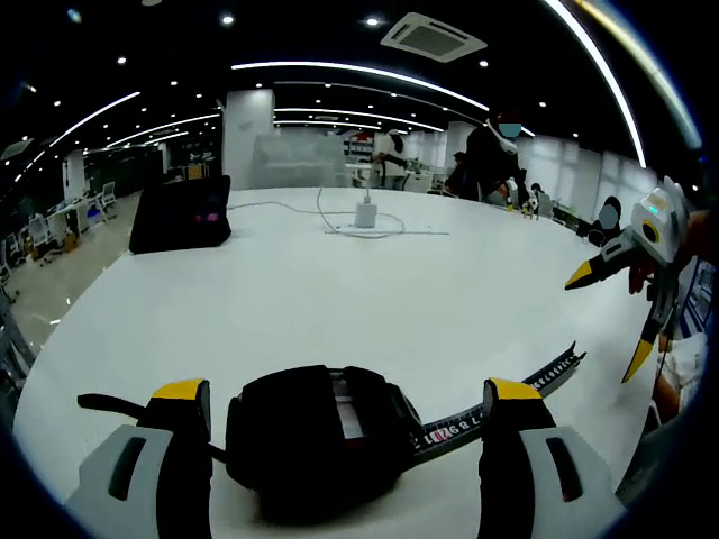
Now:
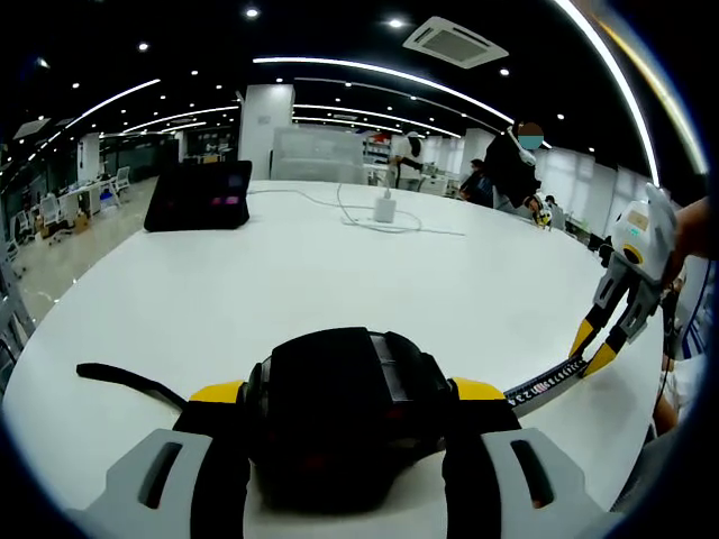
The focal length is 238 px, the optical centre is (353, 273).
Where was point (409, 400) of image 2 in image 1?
[364, 436]
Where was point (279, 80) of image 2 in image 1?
[258, 85]
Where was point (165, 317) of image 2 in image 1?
[154, 344]
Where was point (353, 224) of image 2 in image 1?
[334, 232]
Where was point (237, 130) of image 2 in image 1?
[220, 138]
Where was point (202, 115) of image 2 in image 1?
[184, 125]
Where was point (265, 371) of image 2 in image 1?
[239, 406]
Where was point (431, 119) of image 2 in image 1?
[413, 115]
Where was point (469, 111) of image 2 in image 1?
[450, 105]
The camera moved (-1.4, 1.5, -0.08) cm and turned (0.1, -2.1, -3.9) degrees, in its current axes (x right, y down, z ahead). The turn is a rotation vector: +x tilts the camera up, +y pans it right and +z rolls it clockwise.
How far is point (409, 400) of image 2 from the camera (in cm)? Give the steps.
Same point in image 1: (364, 436)
Lens distortion: too large to triangulate
Depth by eye ≈ 6.3 cm
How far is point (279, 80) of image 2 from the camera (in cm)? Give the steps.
Same point in image 1: (258, 85)
Lens distortion: too large to triangulate
Depth by eye ≈ 326.4 cm
